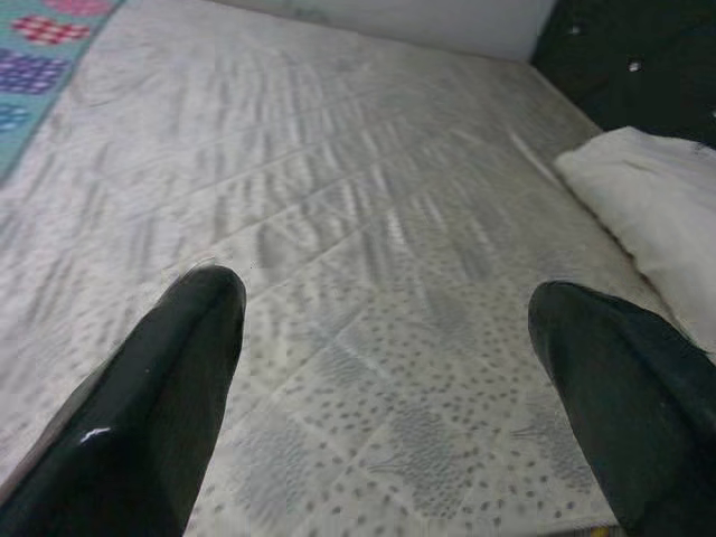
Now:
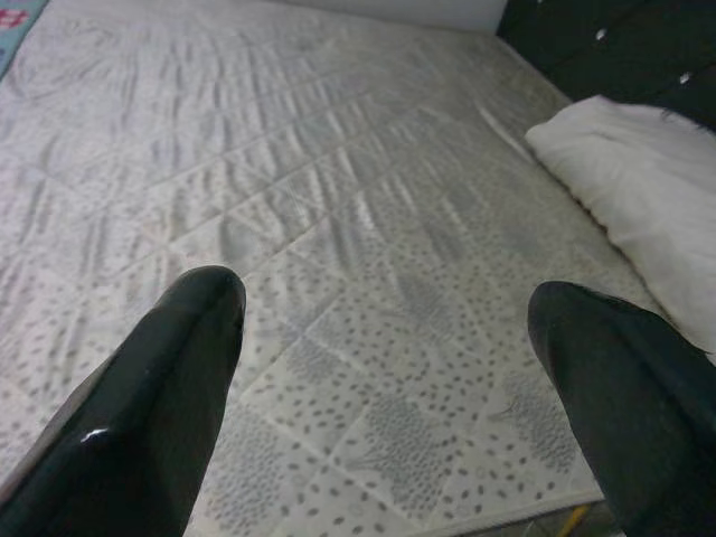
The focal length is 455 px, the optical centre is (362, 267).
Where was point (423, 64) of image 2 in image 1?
[456, 88]
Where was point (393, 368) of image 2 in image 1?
[418, 378]
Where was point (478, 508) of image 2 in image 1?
[497, 521]
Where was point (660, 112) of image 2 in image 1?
[693, 145]
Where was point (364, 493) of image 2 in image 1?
[386, 497]
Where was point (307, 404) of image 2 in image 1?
[334, 407]
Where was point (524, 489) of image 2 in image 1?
[543, 506]
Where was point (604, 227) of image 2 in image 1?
[632, 256]
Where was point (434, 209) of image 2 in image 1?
[463, 229]
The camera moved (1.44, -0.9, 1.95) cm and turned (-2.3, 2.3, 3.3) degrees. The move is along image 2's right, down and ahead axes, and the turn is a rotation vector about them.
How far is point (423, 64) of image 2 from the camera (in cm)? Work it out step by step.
In image 1: (456, 88)
Lens distortion: small
Without the rotation = (456, 88) rotated by (2.3, -2.3, -3.3) degrees = (427, 63)
Shift in x = 427 − 423 = 4 px, too small to triangulate
Depth by eye ≈ 117.5 cm
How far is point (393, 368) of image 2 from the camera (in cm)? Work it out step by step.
In image 1: (418, 378)
Lens distortion: small
Without the rotation = (418, 378) rotated by (2.3, -2.3, -3.3) degrees = (405, 356)
Shift in x = 405 − 393 = 12 px
Pixels from centre = 405 − 362 = 43 px
Depth = (focal length × move right − pixels from centre × move ahead) ÷ shift = (455 × 1.44 − 43 × 1.95) ÷ 12 = (655.2 − 83.85) ÷ 12 = 571.35 ÷ 12 = 47.6 cm
